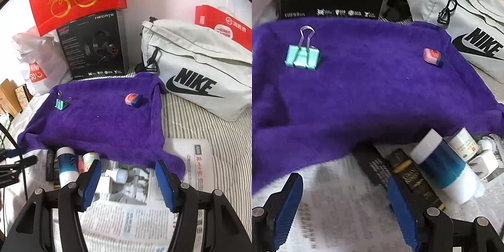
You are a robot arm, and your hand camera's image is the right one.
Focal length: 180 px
Relative to the camera, the small labelled jar at (463,143) sits at a depth of 18.2 cm.
Along the camera's viewing axis, the blue-and-white bottle at (444,164) is 15.2 cm out.
In terms of distance to the camera, between point (255,113) and the white Nike bag at (470,25) the larger belongs to the white Nike bag at (470,25).
